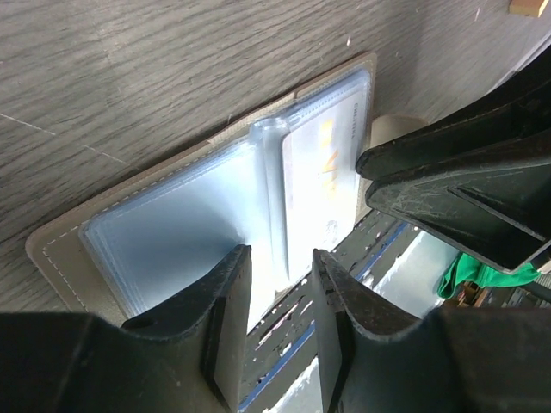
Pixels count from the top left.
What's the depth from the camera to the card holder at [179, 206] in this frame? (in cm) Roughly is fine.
12 centimeters.

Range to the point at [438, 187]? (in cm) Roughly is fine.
16 centimeters.

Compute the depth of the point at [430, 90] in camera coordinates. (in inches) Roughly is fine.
10 inches.

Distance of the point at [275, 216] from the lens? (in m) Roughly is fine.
0.16 meters.

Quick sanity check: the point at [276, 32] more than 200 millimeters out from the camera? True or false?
False.

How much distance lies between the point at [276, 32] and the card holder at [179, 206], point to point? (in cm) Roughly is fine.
7 centimeters.

